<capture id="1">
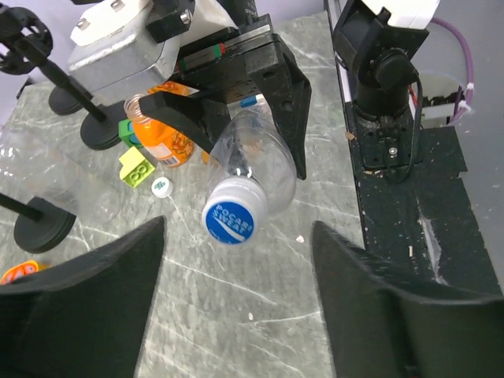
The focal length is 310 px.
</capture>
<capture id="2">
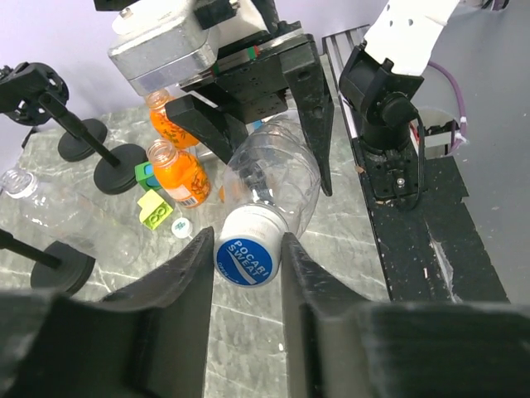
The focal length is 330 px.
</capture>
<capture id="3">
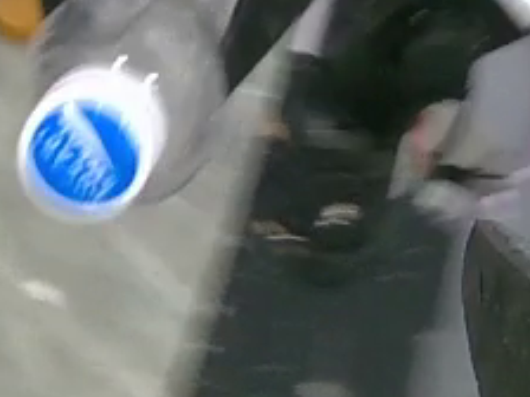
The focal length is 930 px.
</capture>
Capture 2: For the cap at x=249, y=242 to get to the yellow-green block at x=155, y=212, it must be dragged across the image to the left.
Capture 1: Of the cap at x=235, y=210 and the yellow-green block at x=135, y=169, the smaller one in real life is the cap.
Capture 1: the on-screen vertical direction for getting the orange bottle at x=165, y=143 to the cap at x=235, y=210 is down
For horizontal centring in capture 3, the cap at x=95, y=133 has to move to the right.
